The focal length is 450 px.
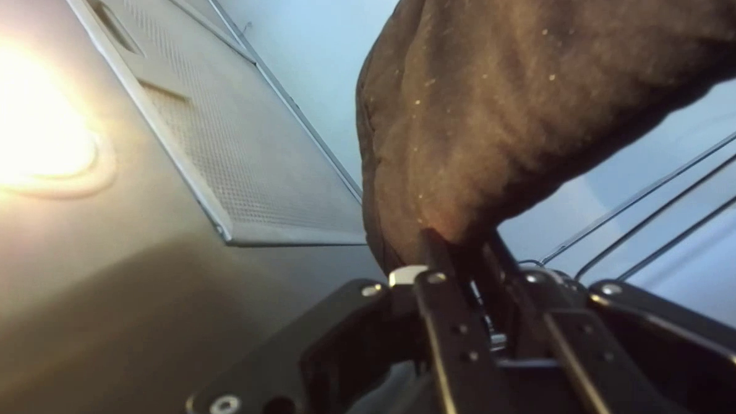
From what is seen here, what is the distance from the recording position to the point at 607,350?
8.9 cm

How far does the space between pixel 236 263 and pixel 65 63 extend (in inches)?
3.78

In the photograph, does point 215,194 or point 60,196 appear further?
point 215,194

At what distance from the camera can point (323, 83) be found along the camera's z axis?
529 mm

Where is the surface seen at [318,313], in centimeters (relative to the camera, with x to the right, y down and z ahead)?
(-1.2, 2.6, 10.9)

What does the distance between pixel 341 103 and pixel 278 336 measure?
0.444 meters

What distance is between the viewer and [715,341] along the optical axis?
0.098 metres

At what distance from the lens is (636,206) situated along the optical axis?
1.458 feet

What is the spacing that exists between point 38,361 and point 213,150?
151 mm

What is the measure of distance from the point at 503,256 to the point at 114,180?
4.87 inches

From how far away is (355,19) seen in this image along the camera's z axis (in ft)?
1.720

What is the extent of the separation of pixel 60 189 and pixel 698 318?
0.162 m

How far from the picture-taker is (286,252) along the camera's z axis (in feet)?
0.699

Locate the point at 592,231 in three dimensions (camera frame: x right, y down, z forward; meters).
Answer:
(0.227, 0.024, 0.454)

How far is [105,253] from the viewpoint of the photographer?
118 millimetres

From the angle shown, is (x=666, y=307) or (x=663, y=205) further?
(x=663, y=205)

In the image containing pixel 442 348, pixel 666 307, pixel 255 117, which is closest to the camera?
pixel 442 348

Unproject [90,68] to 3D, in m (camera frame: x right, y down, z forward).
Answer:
(-0.110, -0.055, 0.182)

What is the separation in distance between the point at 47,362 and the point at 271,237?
123 mm

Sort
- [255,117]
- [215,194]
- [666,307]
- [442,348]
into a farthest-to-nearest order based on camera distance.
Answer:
[255,117]
[215,194]
[666,307]
[442,348]

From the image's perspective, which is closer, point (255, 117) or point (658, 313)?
point (658, 313)

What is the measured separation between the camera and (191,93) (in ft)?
0.842

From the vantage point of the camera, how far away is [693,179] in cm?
42.7
